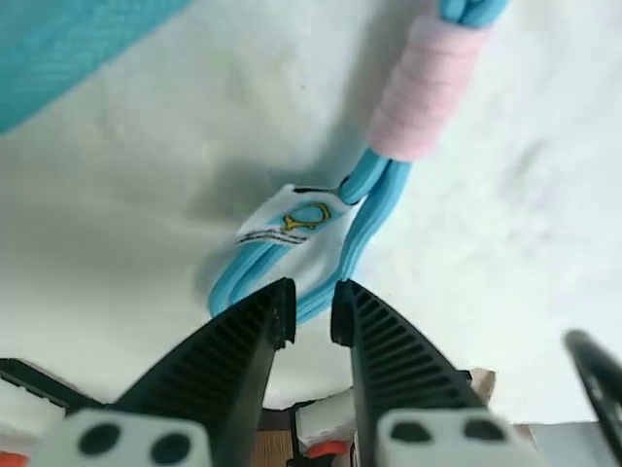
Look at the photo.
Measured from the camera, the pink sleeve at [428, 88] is 100 millimetres away.
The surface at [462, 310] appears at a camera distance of 194 millimetres.
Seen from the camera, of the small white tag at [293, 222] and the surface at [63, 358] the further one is the surface at [63, 358].
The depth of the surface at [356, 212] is 139 millimetres.
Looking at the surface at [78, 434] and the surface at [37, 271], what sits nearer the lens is the surface at [78, 434].
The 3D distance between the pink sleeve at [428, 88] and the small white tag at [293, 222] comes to 54 millimetres.
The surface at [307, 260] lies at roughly 154 millimetres from the camera.
